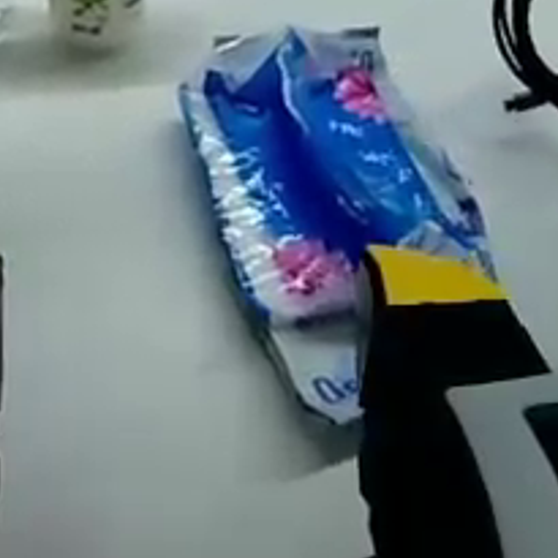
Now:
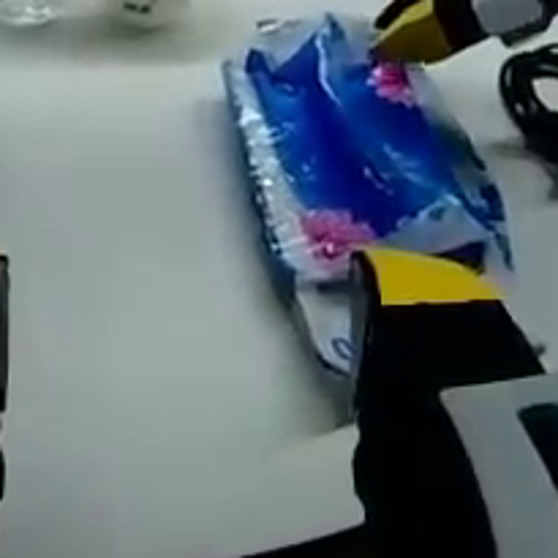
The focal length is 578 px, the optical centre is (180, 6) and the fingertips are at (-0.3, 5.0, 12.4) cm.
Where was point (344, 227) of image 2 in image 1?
[318, 259]
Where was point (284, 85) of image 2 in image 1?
[246, 106]
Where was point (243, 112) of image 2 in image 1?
[203, 139]
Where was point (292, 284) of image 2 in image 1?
[266, 323]
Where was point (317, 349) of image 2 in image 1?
[296, 391]
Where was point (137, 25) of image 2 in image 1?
[87, 48]
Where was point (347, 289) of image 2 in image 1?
[329, 318]
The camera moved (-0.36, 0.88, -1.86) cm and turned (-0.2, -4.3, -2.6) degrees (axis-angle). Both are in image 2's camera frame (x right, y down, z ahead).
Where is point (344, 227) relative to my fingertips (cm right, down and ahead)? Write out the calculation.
In image 1: (318, 259)
Lens distortion: too large to triangulate
Depth by eye ≈ 22.3 cm
Right of the camera ≈ 6.9 cm
Down from the camera ≈ 9.3 cm
From the fingertips = (right, down, depth) − fingertips = (6.9, 9.3, 22.3) − (-0.3, 5.0, 12.4) = (7.2, 4.3, 9.9) cm
Would the fingertips close on that exact spot? no
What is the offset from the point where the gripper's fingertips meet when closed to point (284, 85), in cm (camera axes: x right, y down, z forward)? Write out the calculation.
In image 1: (246, 106)
Lens distortion: small
With the camera's turn undone = (246, 106) rotated by (0.2, 4.3, 2.6) degrees = (286, 109)
Disparity in y = 109 − 85 = 24 px
Pixels from centre = 109 − 6 = 103 px
Depth = (focal length × move down − pixels from centre × move ahead) / disparity = (578 × 0.88 − 103 × (-1.86)) / 24 = (508.64 − (-191.58)) / 24 = 700.22 / 24 = 29.2 cm
Right of the camera ≈ 5.4 cm
Down from the camera ≈ 4.1 cm
From the fingertips = (right, down, depth) − fingertips = (5.4, 4.1, 29.2) − (-0.3, 5.0, 12.4) = (5.7, -0.9, 16.8) cm
Would the fingertips close on that exact spot? no
